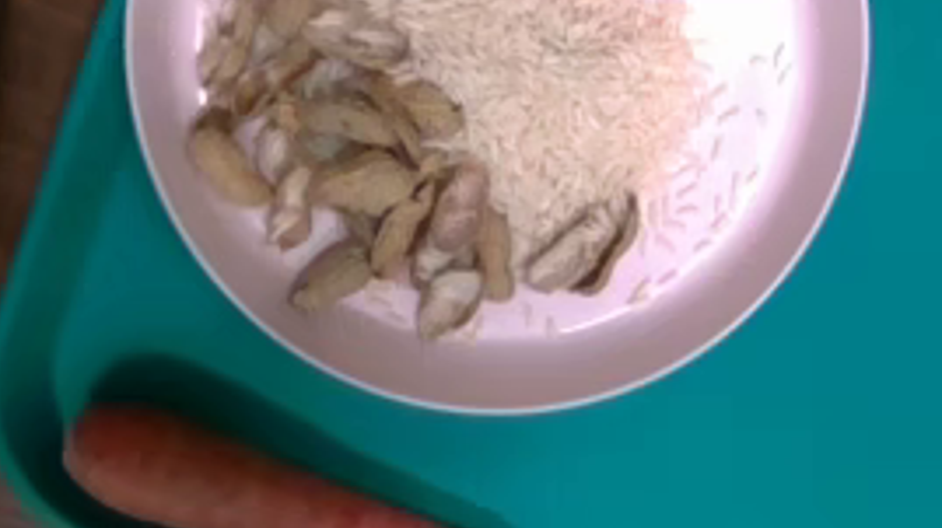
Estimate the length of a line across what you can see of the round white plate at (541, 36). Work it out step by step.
Actual span ≈ 18.6 cm
Edge pixels: (127, 36), (866, 36)
Span in pixels = 866 − 127 = 739 px
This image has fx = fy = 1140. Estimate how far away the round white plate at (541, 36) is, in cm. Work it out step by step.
Distance from the camera = focal length × actual span / span in pixels = 1140 × 18.6 / 739 = 28.7 cm
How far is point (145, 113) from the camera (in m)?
0.278
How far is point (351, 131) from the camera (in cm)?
28.1
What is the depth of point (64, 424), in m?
0.306
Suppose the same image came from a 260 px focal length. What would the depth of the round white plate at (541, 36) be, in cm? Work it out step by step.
Distance from the camera = focal length × actual span / span in pixels = 260 × 18.6 / 739 = 6.5 cm
